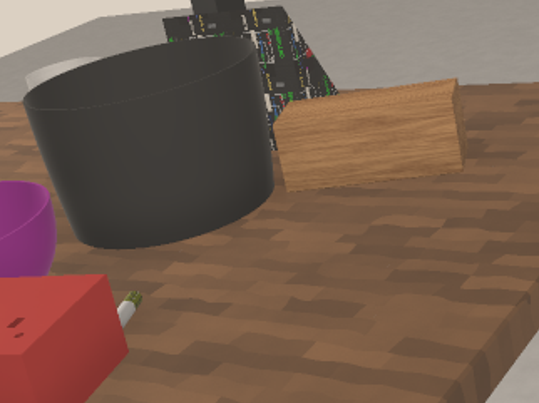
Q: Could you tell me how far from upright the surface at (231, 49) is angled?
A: about 1°
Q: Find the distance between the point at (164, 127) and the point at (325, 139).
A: about 5.4 inches
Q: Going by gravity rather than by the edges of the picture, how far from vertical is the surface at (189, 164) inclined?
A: about 5°
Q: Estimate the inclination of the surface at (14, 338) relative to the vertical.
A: about 89°
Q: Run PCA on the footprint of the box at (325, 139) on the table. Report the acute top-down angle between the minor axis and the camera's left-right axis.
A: about 72°
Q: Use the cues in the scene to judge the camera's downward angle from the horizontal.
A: about 20°
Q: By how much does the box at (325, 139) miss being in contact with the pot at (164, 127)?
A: about 0.3 inches
